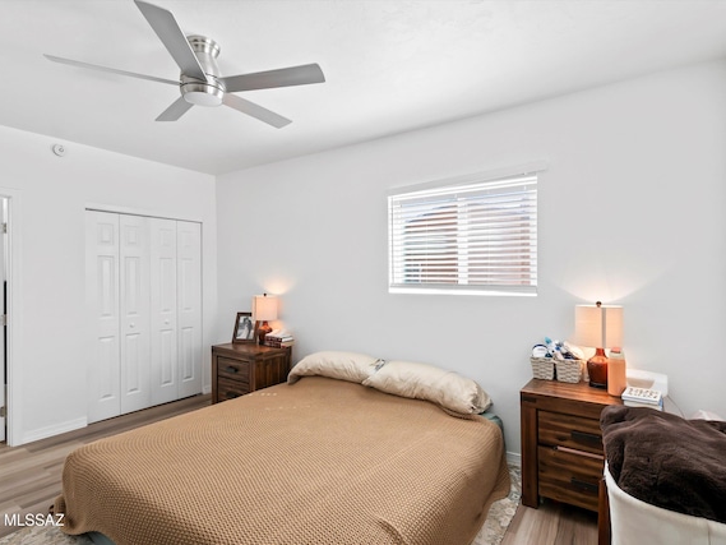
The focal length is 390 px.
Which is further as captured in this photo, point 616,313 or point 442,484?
point 616,313

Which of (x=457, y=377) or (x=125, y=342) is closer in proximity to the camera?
(x=457, y=377)

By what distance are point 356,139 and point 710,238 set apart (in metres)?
2.50

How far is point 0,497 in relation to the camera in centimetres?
244

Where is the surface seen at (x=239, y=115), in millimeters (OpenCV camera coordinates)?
(-905, -1148, 2880)

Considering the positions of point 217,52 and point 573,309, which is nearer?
point 217,52

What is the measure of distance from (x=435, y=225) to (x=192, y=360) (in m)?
3.14

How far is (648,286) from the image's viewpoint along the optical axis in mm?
2330

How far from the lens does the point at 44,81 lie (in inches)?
92.4

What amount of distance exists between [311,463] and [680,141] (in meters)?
2.65

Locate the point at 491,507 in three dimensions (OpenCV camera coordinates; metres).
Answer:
(0.74, 1.34, 2.26)

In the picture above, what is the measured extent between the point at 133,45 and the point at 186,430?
2096 millimetres

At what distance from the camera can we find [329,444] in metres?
2.12

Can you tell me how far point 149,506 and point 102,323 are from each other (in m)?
2.72

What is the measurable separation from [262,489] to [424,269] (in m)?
2.03

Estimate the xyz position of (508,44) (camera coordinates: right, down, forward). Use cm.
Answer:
(74, -116, 200)

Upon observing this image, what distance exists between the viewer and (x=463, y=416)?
2517 millimetres

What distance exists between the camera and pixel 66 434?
11.1 ft

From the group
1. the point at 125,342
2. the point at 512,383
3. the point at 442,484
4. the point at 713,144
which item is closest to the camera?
the point at 442,484

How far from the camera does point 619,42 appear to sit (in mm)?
2008

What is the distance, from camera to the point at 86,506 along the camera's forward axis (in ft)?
6.13

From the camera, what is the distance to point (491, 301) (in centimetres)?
284

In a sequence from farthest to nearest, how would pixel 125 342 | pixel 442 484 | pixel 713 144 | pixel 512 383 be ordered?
pixel 125 342 > pixel 512 383 > pixel 713 144 > pixel 442 484
